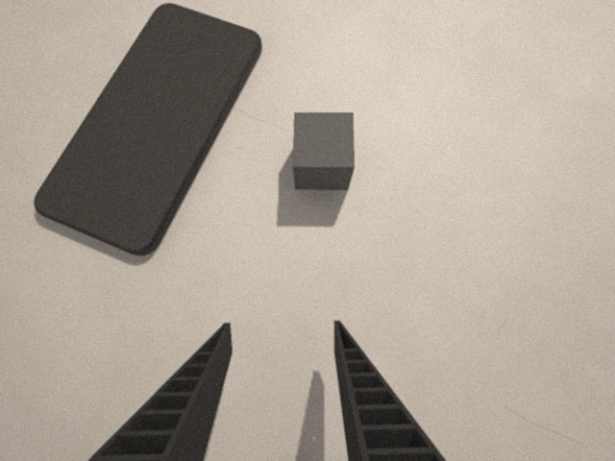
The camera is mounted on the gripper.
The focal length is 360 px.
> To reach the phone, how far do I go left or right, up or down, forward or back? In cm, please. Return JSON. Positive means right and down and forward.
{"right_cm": -7.7, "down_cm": -8.8, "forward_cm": 7.3}
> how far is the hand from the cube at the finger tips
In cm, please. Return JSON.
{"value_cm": 8.9}
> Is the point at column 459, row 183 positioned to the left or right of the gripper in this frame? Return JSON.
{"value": "right"}
